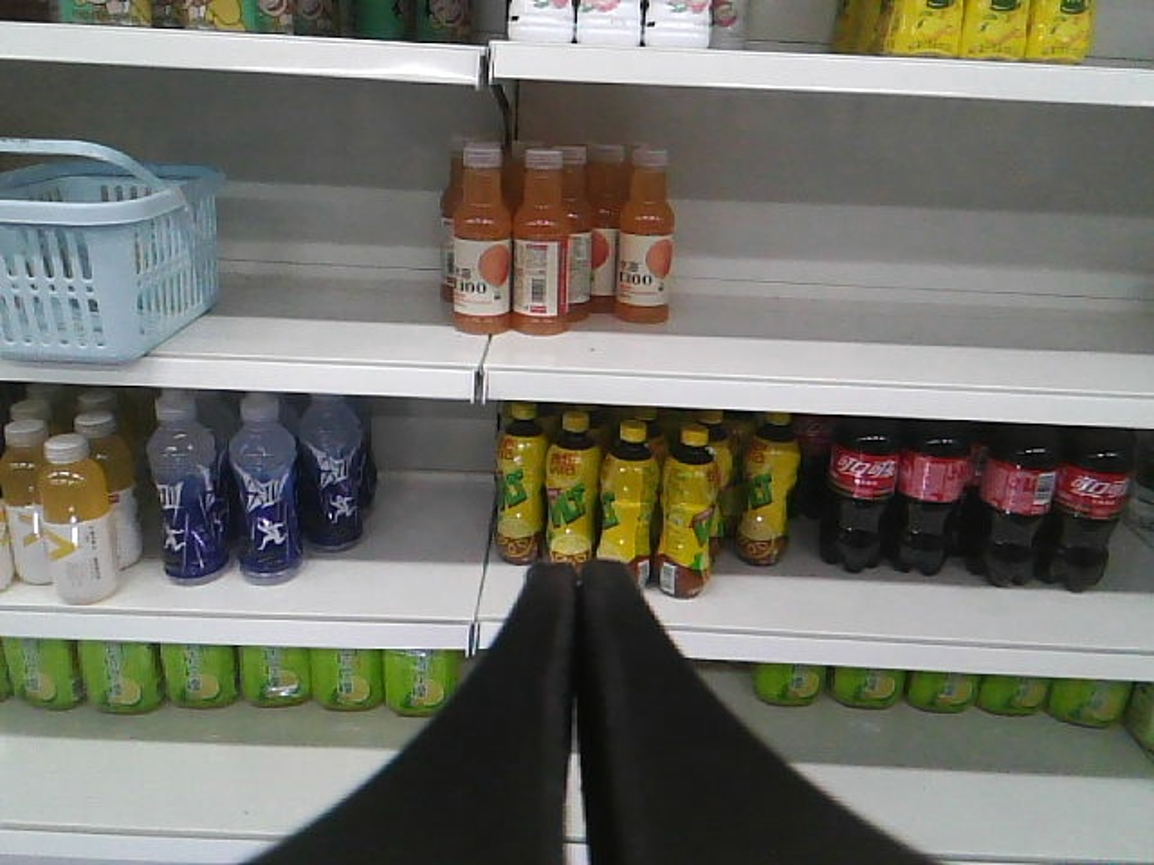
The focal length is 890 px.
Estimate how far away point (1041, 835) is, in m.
1.064
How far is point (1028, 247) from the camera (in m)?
1.171
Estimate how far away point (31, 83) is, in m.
1.120
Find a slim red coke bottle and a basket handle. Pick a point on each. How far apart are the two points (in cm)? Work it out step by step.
Slim red coke bottle: at (862, 458), depth ≈ 106.2 cm
Basket handle: at (94, 154), depth ≈ 77.0 cm
Difference in the image plane ≈ 80.2 cm
Depth difference = 106.2 - 77.0 = 29.2 cm
Straight-line distance = sqrt(difference in the image plane^2 + depth difference^2) = sqrt(80.2^2 + 29.2^2) = 85.4 cm
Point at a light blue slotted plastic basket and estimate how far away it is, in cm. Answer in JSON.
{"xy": [105, 238], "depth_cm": 78.9}
